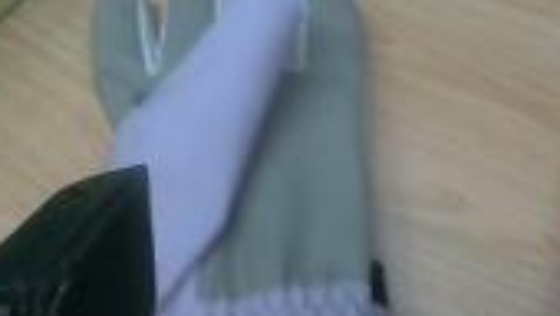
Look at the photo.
<question>Depth of point 396,169 from the viewer? A rough figure will do.</question>
<answer>Somewhere near 279 mm.</answer>
<question>Guess how far point 545,162 is from the lens. A rough figure will do.</question>
<answer>271 mm, roughly.</answer>
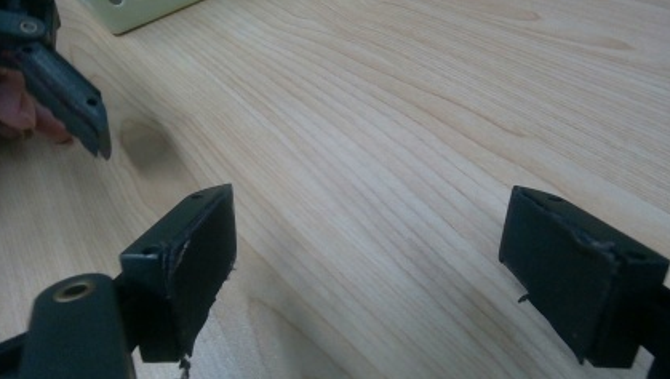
<question>Depth of point 491,339 from the viewer? A rough figure will do.</question>
<answer>Somewhere near 105 mm.</answer>
<question>Guess how far point 488,173 is from the lens. A rough figure will do.</question>
<answer>142 mm, roughly.</answer>
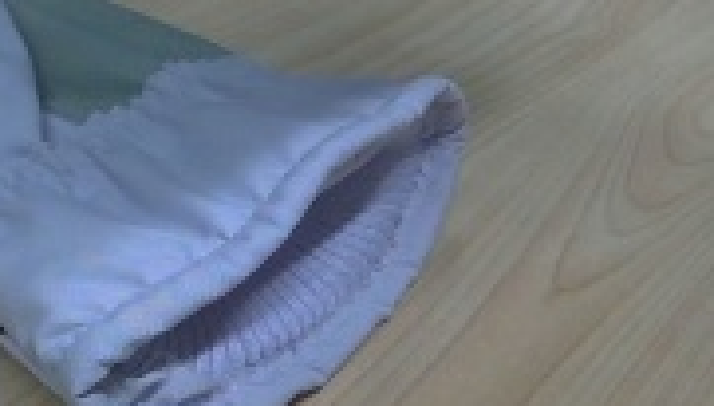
<question>Depth of point 558,400 from the viewer? A rough figure will do.</question>
<answer>Somewhere near 171 mm.</answer>
<question>Guess how far point 637,273 is from the lens. A rough figure will do.</question>
<answer>209 mm, roughly.</answer>
